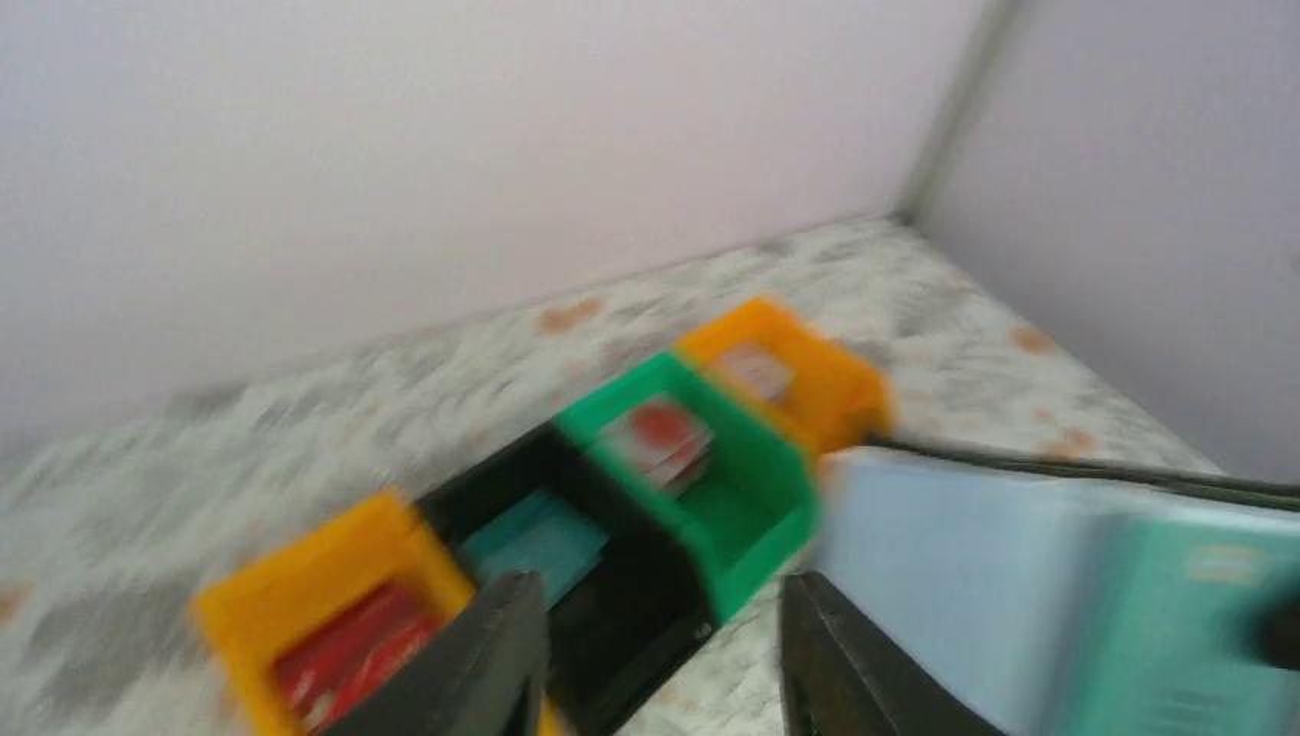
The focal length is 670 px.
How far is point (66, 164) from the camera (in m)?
0.396
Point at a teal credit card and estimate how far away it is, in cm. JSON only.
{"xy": [538, 537], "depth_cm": 47.7}
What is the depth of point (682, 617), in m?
0.424
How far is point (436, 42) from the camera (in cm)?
45.9
